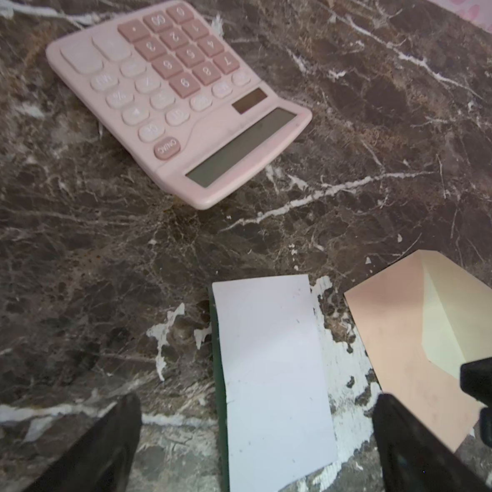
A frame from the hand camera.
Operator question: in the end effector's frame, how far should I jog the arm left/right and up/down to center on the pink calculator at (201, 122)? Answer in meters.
left by 0.034 meters / up by 0.075 meters
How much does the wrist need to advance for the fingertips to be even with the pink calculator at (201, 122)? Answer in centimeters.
14.5 centimeters
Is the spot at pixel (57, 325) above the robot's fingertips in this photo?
yes
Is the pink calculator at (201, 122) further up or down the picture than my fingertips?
up
